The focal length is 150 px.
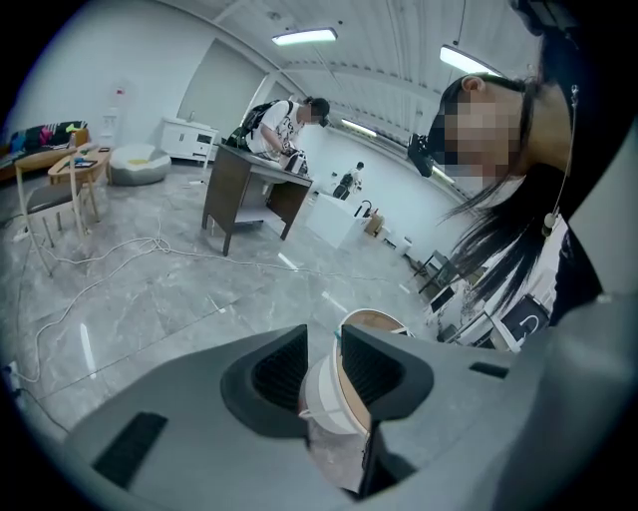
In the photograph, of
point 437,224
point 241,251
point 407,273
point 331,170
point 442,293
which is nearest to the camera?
point 241,251

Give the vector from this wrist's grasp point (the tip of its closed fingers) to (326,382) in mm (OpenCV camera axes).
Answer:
(14, 468, 379)

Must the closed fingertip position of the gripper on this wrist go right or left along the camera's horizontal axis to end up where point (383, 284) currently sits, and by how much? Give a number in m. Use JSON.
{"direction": "right", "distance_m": 0.873}

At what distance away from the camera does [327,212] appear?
214.7 centimetres

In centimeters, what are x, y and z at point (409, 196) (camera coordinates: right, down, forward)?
(264.9, -168.7, 397.7)

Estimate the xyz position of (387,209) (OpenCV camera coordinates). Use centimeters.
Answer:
(207.6, -135.2, 437.6)

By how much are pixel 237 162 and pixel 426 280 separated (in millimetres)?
4414

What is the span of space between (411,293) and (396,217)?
2.834 m

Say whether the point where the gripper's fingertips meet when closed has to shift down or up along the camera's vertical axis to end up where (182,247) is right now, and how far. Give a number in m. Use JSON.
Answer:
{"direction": "up", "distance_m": 0.092}

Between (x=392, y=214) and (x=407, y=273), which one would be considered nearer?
(x=407, y=273)

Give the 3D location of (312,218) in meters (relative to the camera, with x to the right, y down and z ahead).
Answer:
(-0.128, -0.530, 2.281)

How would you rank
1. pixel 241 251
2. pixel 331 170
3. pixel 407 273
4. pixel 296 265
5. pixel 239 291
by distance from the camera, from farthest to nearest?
1. pixel 331 170
2. pixel 407 273
3. pixel 296 265
4. pixel 241 251
5. pixel 239 291

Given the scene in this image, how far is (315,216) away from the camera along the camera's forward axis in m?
2.250

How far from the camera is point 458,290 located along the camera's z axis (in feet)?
4.927

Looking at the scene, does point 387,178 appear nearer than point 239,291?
No

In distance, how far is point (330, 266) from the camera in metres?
1.702

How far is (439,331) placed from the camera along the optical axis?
1.576 meters

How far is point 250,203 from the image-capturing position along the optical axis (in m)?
1.449

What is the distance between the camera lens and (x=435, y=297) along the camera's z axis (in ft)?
6.229

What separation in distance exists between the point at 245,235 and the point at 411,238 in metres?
4.572

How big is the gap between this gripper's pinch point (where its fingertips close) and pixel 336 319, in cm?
110.4

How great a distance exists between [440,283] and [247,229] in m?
3.388

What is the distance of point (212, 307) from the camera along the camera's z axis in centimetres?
70.8

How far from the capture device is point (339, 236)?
213.7cm

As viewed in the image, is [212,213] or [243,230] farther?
[243,230]

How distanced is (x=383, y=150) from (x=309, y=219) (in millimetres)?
3601

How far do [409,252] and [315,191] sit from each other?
151.98 inches
